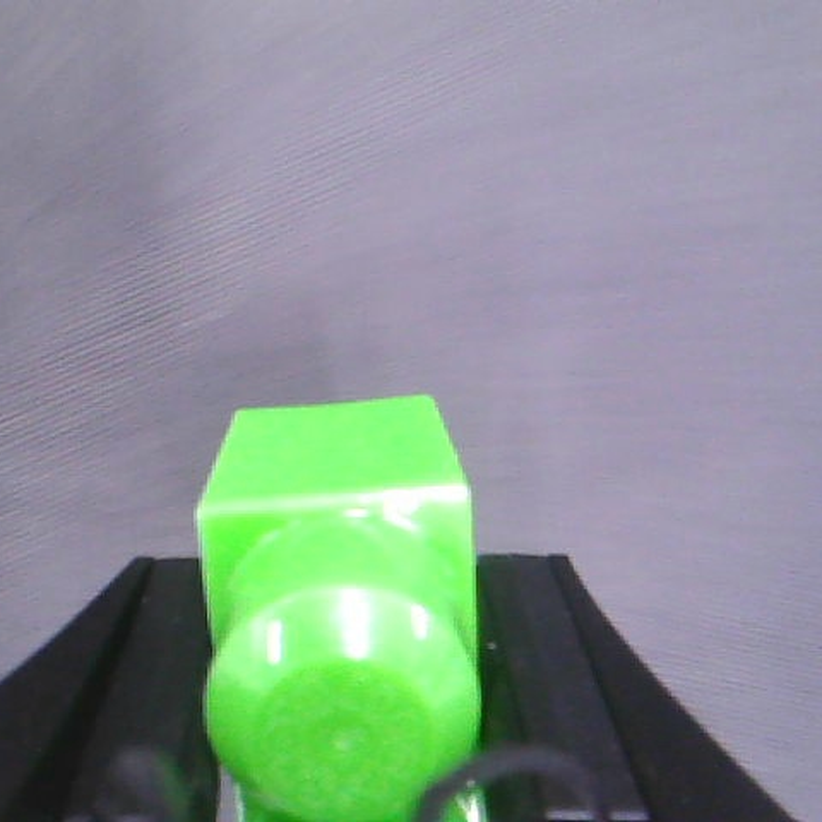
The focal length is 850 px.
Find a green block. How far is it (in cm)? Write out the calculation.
Position in the image: (334, 509)
Edge pixels: (211, 619), (474, 605)
Size in pixels = √((474 − 211)² + (619 − 605)²) = 263 px
Real size ≈ 2.9 cm
Depth = focal length × real size / size in pixels = 850 × 2.9 / 263 = 9.4 cm
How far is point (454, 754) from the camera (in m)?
0.087
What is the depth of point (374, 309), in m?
0.187
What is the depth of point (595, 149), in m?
0.187
